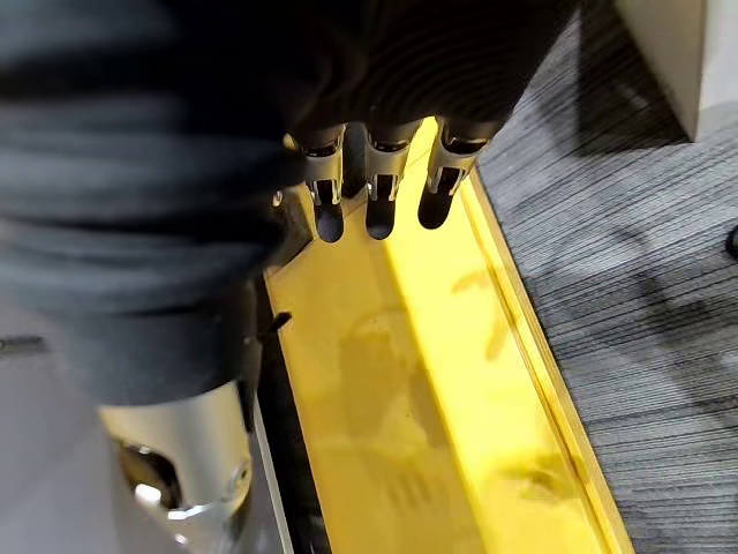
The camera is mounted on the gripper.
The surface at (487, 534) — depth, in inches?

16.3

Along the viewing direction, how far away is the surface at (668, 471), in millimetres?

459

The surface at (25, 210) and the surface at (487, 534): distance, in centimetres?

51.7

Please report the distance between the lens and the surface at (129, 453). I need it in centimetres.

7.1

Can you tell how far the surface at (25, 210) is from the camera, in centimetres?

4.3

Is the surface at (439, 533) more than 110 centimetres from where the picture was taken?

No

